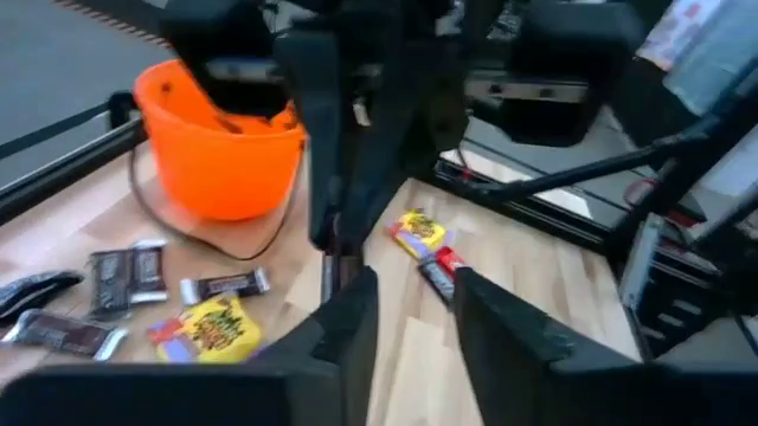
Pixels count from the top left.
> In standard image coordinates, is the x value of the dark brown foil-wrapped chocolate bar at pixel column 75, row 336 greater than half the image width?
no
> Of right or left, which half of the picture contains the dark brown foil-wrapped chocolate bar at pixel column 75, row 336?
left
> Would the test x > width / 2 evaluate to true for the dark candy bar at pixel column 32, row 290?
no
